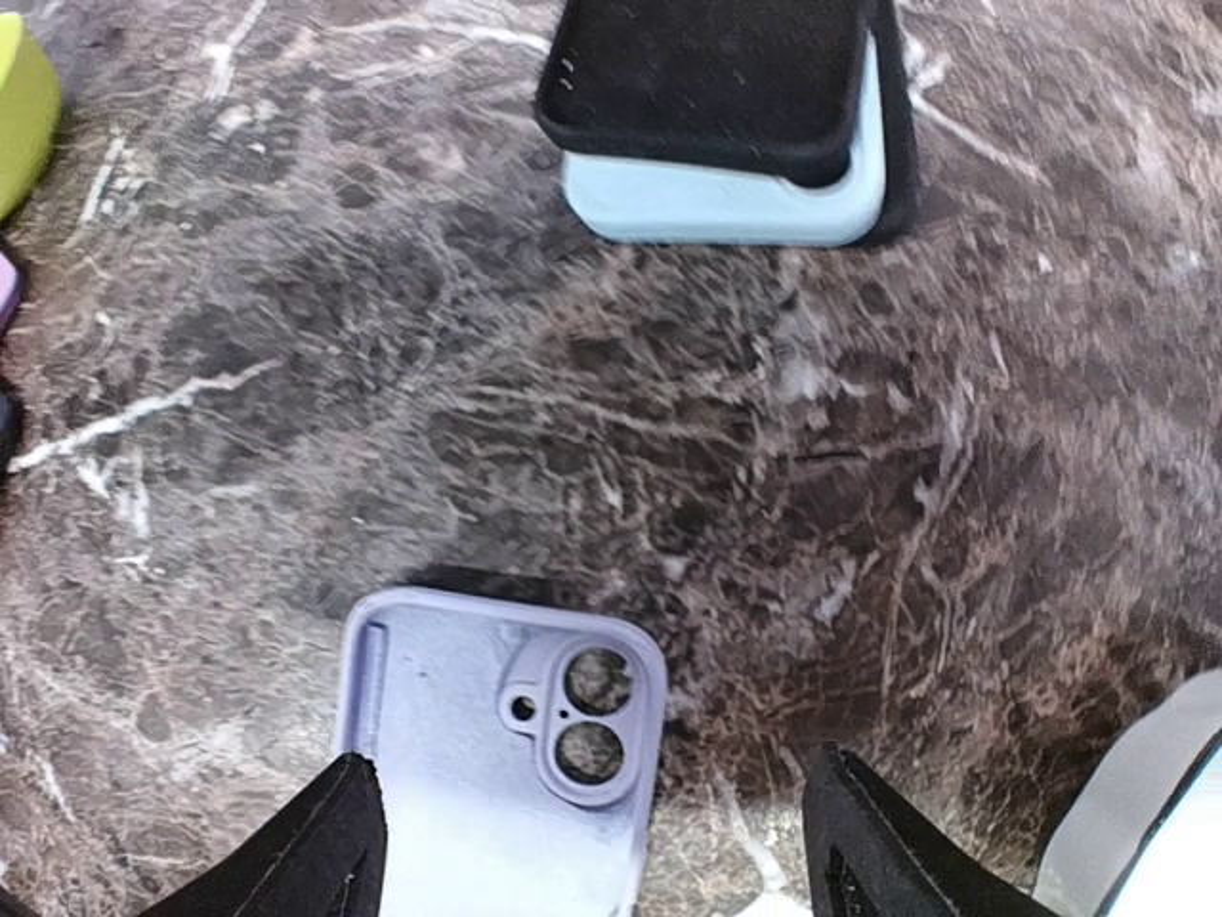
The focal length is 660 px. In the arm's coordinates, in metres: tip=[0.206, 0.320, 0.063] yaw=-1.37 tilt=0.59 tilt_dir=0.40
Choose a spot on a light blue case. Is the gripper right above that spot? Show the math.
Light blue case: at (631, 199)
Spot straight below the gripper: (625, 717)
Offset right in the image ≈ 0.004 m
Offset up in the image ≈ 0.116 m
Image right, in the arm's axes = (cos(yaw), sin(yaw)) = (cos(-1.37), sin(-1.37)) = (0.199, -0.980)
Image up, in the arm's axes = (-sin(yaw), cos(yaw)) = (0.980, 0.199)
Move = offset right × image right + offset up × image up = 0.004 × (0.199, -0.980) + 0.116 × (0.980, 0.199) = (0.114, 0.019) m
New position = tip + move = (0.206, 0.320) + (0.114, 0.019) = (0.320, 0.339) m
Distance to move = √(0.114² + 0.019²) = 0.116 m
Lined up (within 0.02 m)? 0.116 ≥ 0.02, so no
